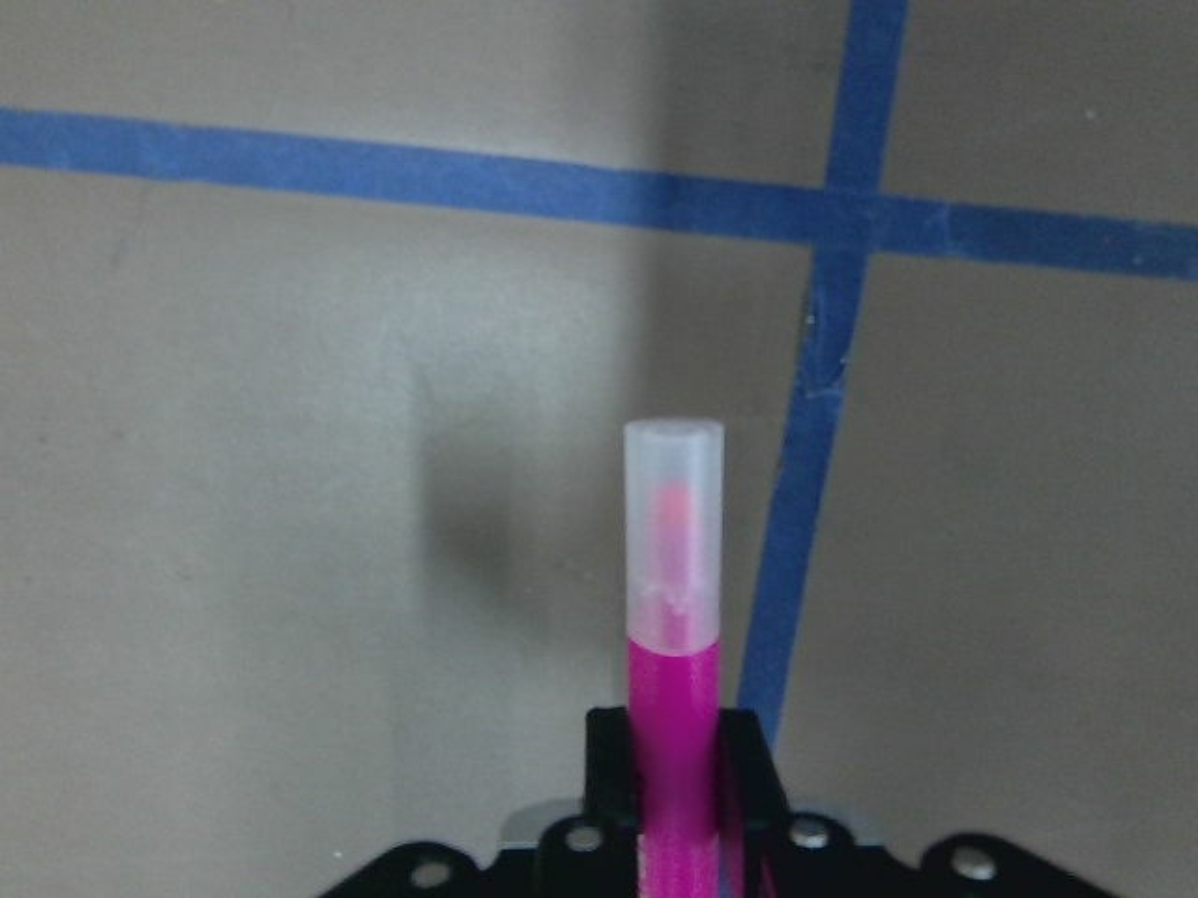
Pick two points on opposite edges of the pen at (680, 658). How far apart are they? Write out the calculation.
Real size ≈ 1.5 cm
Edge pixels: (629, 658), (717, 658)
Size in pixels = 717 - 629 = 88 px
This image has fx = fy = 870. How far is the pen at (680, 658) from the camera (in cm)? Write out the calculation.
Depth = focal length * real size / size in pixels = 870 * 1.5 / 88 = 14.8 cm
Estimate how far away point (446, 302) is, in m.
0.163
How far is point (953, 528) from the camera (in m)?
0.173
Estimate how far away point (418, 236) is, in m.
0.160
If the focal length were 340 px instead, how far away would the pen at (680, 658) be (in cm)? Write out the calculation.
Depth = focal length * real size / size in pixels = 340 * 1.5 / 88 = 5.8 cm
